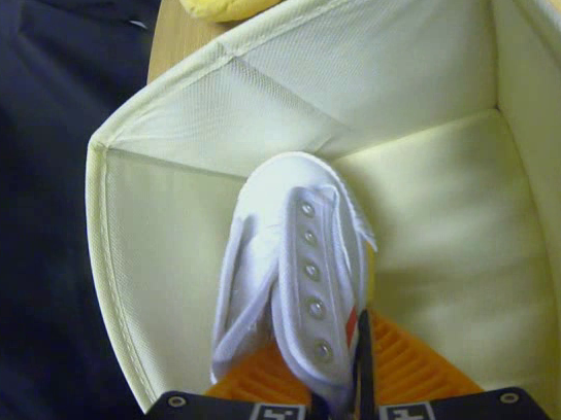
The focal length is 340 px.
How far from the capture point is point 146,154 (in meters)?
0.169

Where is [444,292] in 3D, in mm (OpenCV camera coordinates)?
(108, 67, 204)

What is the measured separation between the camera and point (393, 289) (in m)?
0.226

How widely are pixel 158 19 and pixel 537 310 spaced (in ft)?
2.157

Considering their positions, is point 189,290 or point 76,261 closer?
point 189,290

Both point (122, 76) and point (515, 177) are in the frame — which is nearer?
point (515, 177)

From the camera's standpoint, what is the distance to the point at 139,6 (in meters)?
0.635

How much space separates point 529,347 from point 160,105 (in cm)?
27.3

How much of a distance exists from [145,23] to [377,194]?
79.2 cm

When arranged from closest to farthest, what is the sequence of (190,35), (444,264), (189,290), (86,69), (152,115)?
(152,115)
(189,290)
(444,264)
(190,35)
(86,69)

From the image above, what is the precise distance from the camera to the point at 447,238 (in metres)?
0.202

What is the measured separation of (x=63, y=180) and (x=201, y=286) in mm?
654

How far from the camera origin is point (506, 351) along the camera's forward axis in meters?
0.178

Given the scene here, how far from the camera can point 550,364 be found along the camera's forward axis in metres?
0.157

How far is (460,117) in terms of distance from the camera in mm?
188

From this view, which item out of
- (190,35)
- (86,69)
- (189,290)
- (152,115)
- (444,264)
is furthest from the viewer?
(86,69)

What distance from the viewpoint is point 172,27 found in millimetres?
427

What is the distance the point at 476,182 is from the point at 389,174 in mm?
61

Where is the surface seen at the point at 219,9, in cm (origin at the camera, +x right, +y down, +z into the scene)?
(-7.4, -23.1, 28.8)

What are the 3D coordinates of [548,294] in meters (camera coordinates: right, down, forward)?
(0.167, 0.070, 0.162)

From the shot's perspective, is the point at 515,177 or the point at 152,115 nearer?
the point at 152,115

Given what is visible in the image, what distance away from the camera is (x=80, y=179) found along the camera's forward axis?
682 millimetres

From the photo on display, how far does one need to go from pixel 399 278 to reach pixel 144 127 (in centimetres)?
19.3
